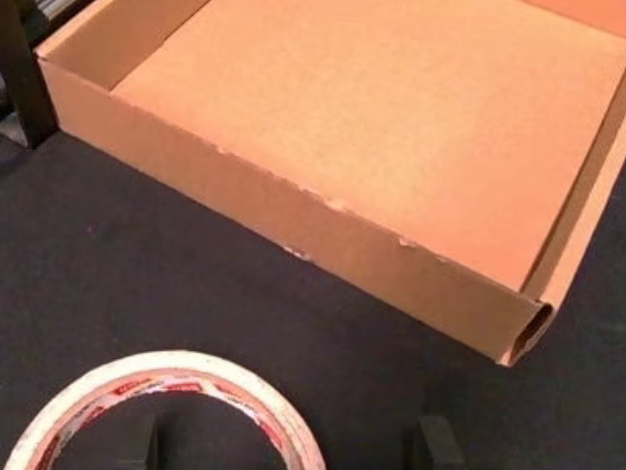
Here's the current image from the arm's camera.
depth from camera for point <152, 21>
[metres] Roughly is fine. Close to 0.28 m.
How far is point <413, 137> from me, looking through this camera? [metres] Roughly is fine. 0.27 m, roughly.
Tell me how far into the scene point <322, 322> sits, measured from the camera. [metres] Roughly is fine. The camera is 0.22 m from point <322, 322>.
